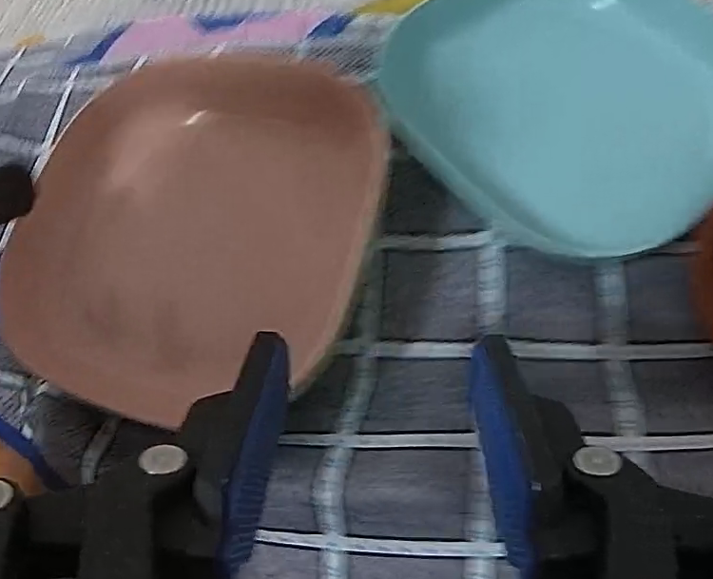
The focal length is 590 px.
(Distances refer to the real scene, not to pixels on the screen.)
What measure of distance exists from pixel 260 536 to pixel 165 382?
0.060 metres

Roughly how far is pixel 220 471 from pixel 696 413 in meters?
0.147

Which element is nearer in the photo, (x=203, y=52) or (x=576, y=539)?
(x=576, y=539)

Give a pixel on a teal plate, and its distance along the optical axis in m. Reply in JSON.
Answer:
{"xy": [565, 97], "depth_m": 0.220}

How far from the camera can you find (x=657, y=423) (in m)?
0.157

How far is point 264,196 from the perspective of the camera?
0.214 meters

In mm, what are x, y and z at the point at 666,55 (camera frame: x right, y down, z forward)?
(134, -96, 211)

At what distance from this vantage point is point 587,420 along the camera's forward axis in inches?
6.35

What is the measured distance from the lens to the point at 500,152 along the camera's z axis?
21.4 centimetres

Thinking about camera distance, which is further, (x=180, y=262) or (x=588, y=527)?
(x=180, y=262)

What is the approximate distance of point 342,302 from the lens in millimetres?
169

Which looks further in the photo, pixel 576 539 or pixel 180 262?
pixel 180 262

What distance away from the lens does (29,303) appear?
0.201 m

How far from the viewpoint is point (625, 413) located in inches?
6.38

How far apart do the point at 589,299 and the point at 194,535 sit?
0.510ft

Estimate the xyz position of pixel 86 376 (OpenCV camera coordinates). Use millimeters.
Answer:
(-92, 32, 185)

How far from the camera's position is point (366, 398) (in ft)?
0.608

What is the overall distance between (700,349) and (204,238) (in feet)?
0.594
